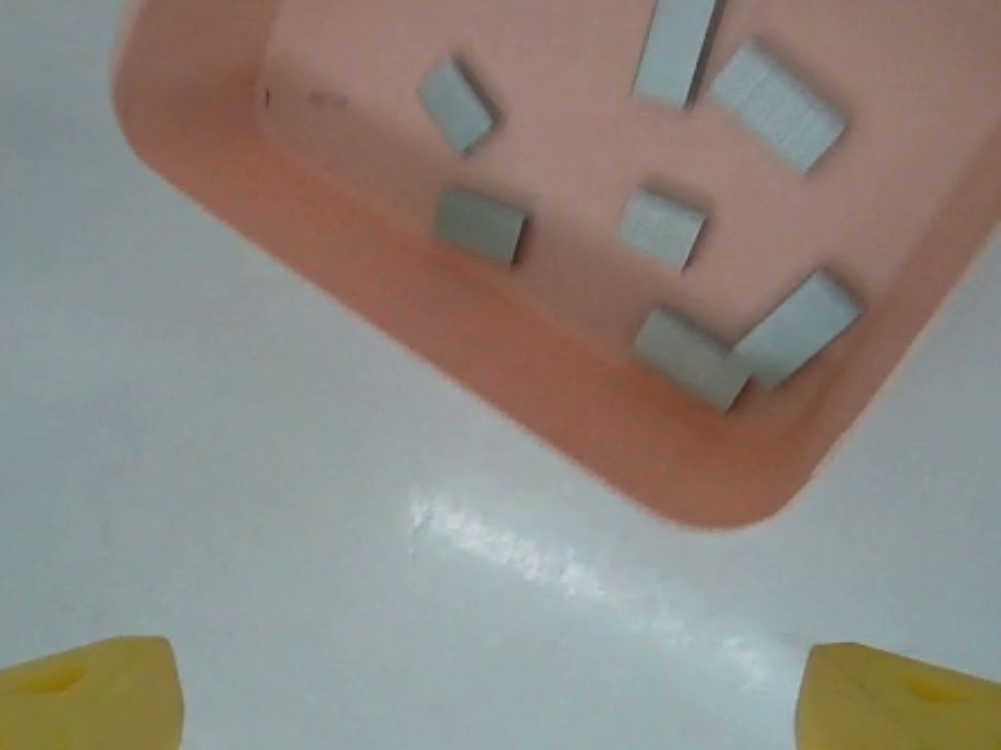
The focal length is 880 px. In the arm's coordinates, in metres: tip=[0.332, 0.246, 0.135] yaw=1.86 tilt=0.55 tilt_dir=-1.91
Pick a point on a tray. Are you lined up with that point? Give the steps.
Tray: pixel (325, 256)
Going straight down, the gripper lands at: (686, 480)
Error right in the picture ≈ -0.088 m
Error up in the picture ≈ 0.042 m
Picture right, in the arm's axes = (cos(yaw), sin(yaw)) = (cos(1.86), sin(1.86)) = (-0.285, 0.958)
Picture up, in the arm's axes = (-sin(yaw), cos(yaw)) = (-0.958, -0.285)
Move = error right × picture right + error up × picture up = -0.088 × (-0.285, 0.958) + 0.042 × (-0.958, -0.285) = (-0.015, -0.096) m
New position = tip + move = (0.332, 0.246) + (-0.015, -0.096) = (0.317, 0.150) m
Length of the move = √((-0.015)² + (-0.096)²) = 0.097 m
Lined up (within 0.02 m)? 0.097 ≥ 0.02, so no
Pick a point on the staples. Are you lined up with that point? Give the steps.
Staples: pixel (679, 32)
Going straight down, the gripper lands at: (686, 480)
Error right in the picture ≈ -0.011 m
Error up in the picture ≈ 0.089 m
Picture right, in the arm's axes = (cos(yaw), sin(yaw)) = (cos(1.86), sin(1.86)) = (-0.285, 0.958)
Picture up, in the arm's axes = (-sin(yaw), cos(yaw)) = (-0.958, -0.285)
Move = error right × picture right + error up × picture up = -0.011 × (-0.285, 0.958) + 0.089 × (-0.958, -0.285) = (-0.082, -0.036) m
New position = tip + move = (0.332, 0.246) + (-0.082, -0.036) = (0.250, 0.210) m
Length of the move = √((-0.082)² + (-0.036)²) = 0.090 m
Lined up (within 0.02 m)? 0.090 ≥ 0.02, so no
